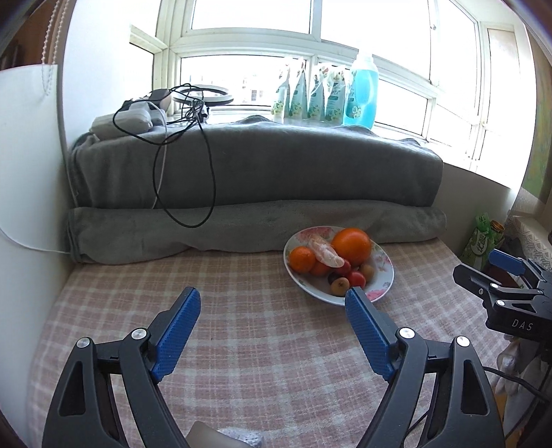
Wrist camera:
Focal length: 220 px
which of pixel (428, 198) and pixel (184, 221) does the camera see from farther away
Pixel (428, 198)
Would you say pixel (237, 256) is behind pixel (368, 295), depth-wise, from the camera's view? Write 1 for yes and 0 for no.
1
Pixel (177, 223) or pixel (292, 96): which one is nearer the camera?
Pixel (177, 223)
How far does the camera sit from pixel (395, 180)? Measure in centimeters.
40.1 cm
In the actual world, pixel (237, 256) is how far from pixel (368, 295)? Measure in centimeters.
21.7 cm
